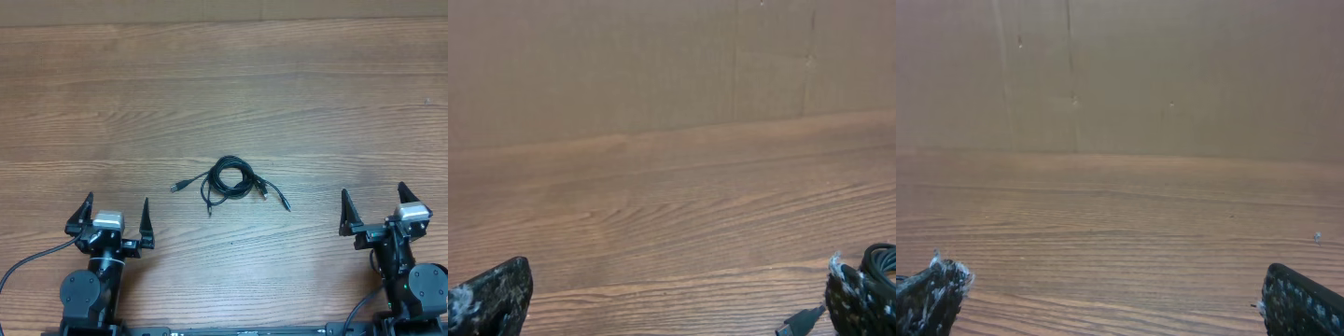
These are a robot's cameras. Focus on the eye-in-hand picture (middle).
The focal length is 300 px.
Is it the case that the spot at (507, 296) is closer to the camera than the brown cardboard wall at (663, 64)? Yes.
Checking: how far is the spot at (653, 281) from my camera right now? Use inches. Maybe 11.8 in.
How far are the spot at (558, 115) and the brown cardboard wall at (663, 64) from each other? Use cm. Close to 22.5 cm.
